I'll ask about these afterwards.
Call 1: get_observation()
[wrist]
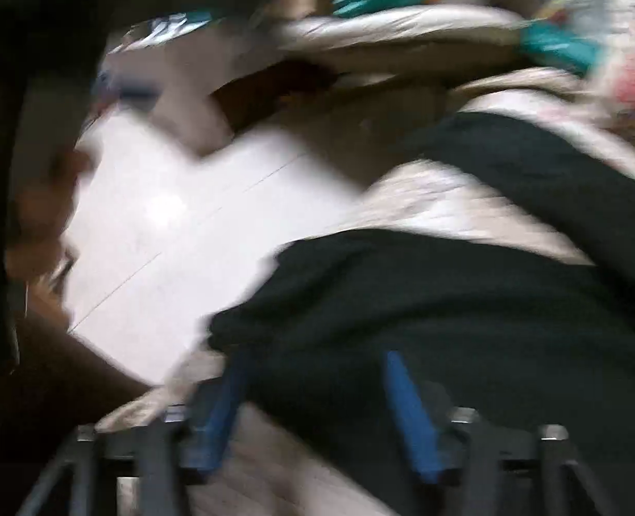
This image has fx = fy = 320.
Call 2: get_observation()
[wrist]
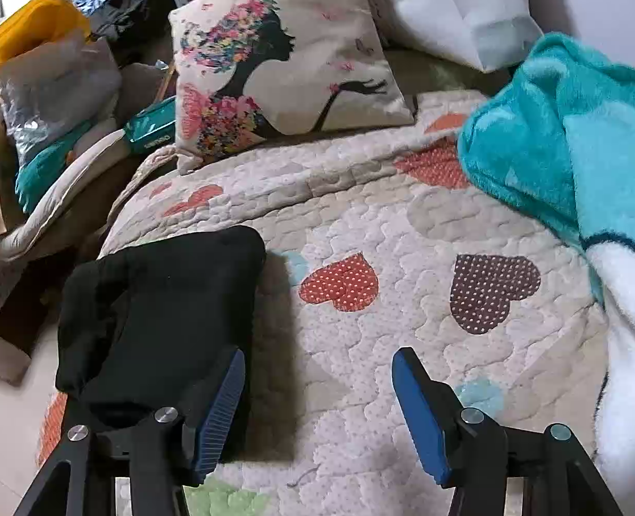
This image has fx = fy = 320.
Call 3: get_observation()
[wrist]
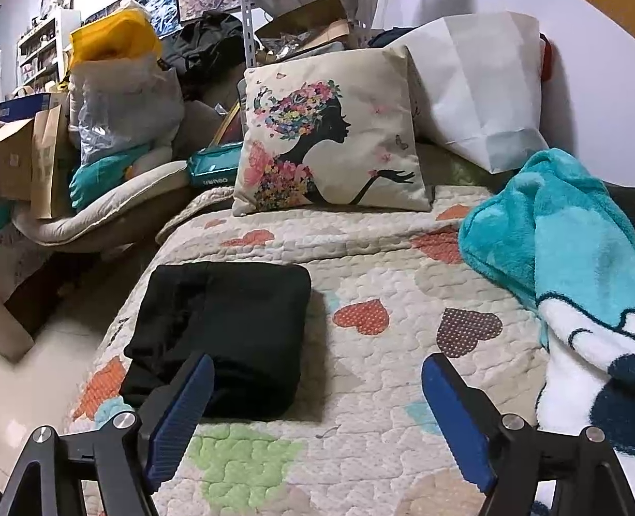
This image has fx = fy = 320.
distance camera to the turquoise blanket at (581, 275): 8.9 in
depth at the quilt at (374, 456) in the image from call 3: 8.4 in
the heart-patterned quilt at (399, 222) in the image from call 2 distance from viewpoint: 11.2 in
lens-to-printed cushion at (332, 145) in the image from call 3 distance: 21.3 in
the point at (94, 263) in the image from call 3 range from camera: 49.8 in
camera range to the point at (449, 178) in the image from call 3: 24.5 in
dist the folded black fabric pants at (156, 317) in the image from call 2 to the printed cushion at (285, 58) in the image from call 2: 14.6 in
